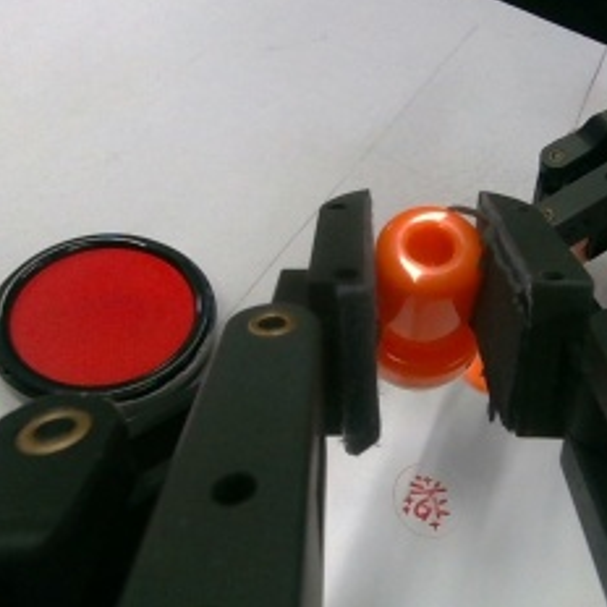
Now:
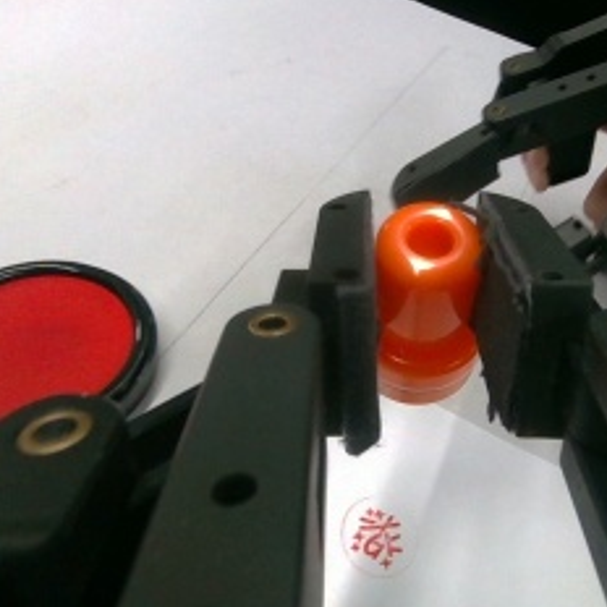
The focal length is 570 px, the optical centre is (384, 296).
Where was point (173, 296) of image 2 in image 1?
[228, 271]
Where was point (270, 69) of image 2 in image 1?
[307, 45]
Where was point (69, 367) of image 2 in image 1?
[137, 336]
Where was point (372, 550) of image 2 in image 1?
[422, 513]
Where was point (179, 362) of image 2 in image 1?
hidden
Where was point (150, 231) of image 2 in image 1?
[201, 206]
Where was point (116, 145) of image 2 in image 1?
[163, 120]
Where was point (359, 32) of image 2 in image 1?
[392, 9]
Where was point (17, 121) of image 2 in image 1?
[66, 95]
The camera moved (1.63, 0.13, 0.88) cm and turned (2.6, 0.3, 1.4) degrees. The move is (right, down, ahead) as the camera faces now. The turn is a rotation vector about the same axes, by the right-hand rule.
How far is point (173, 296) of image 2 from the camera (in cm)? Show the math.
In image 1: (228, 271)
Lens distortion: small
Without the rotation = (228, 271) rotated by (-2.6, -0.3, -1.4) degrees = (225, 301)
Disparity in x = 225 − 173 = 52 px
Pixels from centre = 225 − 384 = -159 px
Depth = (focal length × move right − pixels from centre × move ahead) ÷ disparity = (570 × 1.63 − (-159) × 0.88) ÷ 52 = (929.1 − (-139.92)) ÷ 52 = 1069.02 ÷ 52 = 20.6 cm
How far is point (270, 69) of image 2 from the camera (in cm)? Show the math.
In image 1: (307, 45)
Lens distortion: small
Without the rotation = (307, 45) rotated by (-2.6, -0.3, -1.4) degrees = (300, 77)
Disparity in x = 300 − 270 = 30 px
Pixels from centre = 300 − 384 = -84 px
Depth = (focal length × move right − pixels from centre × move ahead) ÷ disparity = (570 × 1.63 − (-84) × 0.88) ÷ 30 = (929.1 − (-73.92)) ÷ 30 = 1003.02 ÷ 30 = 33.4 cm
